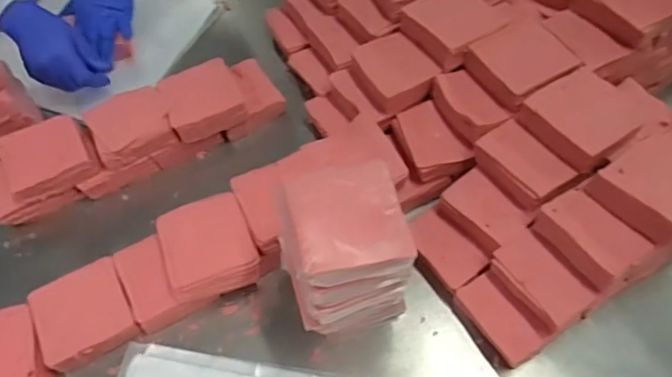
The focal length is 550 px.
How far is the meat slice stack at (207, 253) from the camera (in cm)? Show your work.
Endpoints: (191, 202), (221, 294)
Actual span ≈ 9.9 cm
Apparent span = √((221 - 191)² + (294 - 202)²) = 97 px
Distance = focal length × actual span / apparent span = 550 × 9.9 / 97 = 56.1 cm
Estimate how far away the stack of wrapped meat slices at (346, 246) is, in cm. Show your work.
Endpoints: (326, 168), (365, 324)
Actual span ≈ 13.5 cm
Apparent span = √((365 - 326)² + (324 - 168)²) = 161 px
Distance = focal length × actual span / apparent span = 550 × 13.5 / 161 = 46.1 cm
